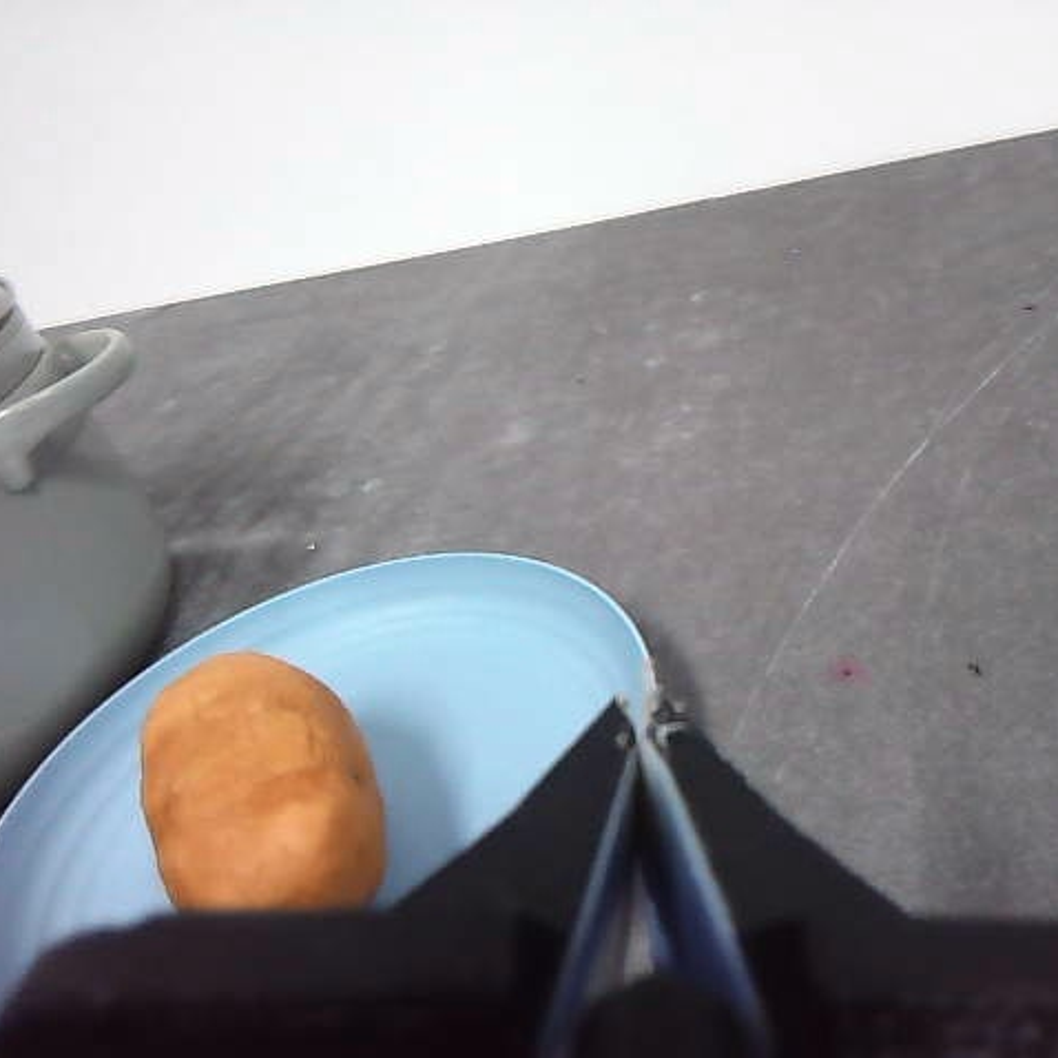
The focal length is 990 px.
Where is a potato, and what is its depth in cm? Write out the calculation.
Position in the image: (262, 806)
Opposite edges: (142, 781), (375, 781)
Size in the image = 375 - 142 = 233 px
True size ≈ 5.7 cm
Depth = focal length × true size / size in the image = 990 × 5.7 / 233 = 24.2 cm
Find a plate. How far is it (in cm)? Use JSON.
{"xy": [474, 662], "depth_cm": 34.1}
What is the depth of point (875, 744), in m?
0.28
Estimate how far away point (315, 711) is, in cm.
26.3
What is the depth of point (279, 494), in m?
0.50
